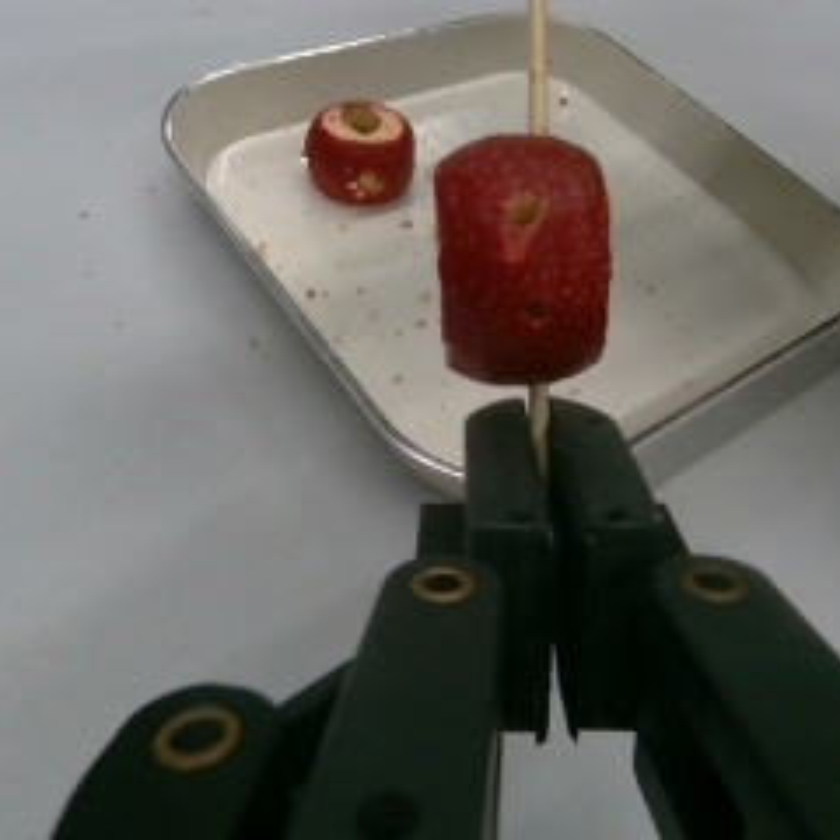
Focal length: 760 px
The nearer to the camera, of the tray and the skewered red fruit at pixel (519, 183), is the skewered red fruit.
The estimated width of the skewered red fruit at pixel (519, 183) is 2 cm.
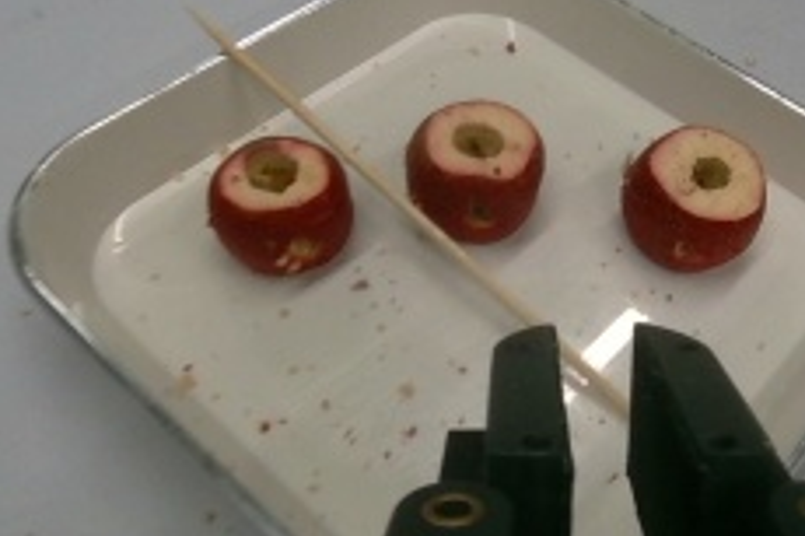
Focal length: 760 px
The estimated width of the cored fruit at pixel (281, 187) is 3 cm.
